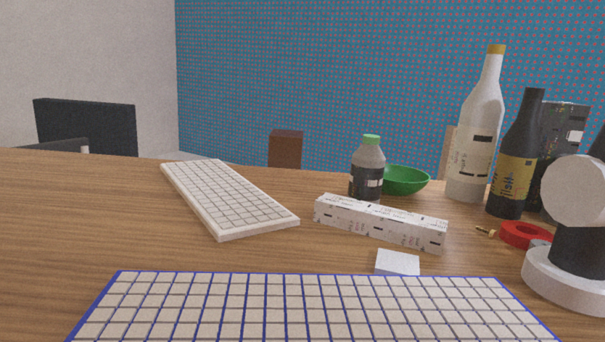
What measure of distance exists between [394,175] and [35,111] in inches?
73.01

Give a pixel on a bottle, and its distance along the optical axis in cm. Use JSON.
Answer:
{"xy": [477, 133], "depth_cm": 65.7}

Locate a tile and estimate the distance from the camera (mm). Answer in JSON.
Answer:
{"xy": [396, 263], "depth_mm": 435}

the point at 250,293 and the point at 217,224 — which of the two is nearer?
the point at 250,293

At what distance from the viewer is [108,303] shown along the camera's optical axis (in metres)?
0.317

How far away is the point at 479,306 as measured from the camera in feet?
1.158

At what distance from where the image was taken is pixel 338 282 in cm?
37.5

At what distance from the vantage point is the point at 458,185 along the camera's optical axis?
69.6cm

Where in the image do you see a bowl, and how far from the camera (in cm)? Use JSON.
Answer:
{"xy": [403, 176], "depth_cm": 76.5}

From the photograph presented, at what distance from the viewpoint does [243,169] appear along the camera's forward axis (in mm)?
798

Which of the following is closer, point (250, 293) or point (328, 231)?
point (250, 293)

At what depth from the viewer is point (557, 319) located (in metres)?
0.368

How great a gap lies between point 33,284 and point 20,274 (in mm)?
28

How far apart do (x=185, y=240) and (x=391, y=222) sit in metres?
0.288

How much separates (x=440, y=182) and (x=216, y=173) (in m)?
0.511

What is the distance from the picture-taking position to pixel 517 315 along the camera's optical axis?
1.125ft

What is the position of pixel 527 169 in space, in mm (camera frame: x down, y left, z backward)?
(-3, -387, -594)

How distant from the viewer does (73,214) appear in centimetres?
52.0

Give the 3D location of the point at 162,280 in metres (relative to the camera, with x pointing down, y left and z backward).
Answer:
(0.112, 0.143, -0.355)

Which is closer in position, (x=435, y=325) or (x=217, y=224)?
(x=435, y=325)
